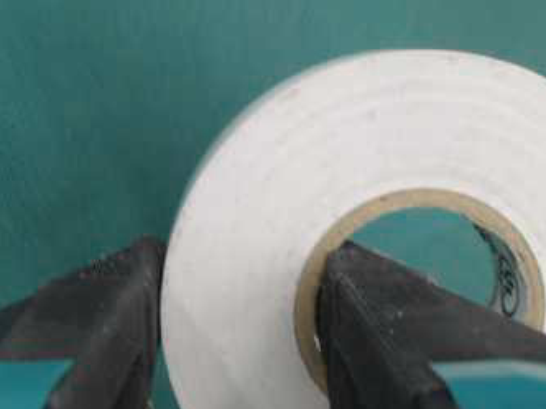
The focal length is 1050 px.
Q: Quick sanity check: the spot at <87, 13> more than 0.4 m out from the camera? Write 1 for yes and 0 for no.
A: 0
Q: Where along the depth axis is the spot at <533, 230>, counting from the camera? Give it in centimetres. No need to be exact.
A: 14 cm
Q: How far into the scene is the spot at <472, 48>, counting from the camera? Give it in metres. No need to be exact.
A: 0.22 m
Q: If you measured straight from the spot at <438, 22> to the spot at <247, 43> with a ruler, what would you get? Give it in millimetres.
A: 40 mm
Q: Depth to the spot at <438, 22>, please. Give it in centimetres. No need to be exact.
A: 22 cm
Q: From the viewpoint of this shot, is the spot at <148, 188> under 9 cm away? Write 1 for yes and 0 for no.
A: 0
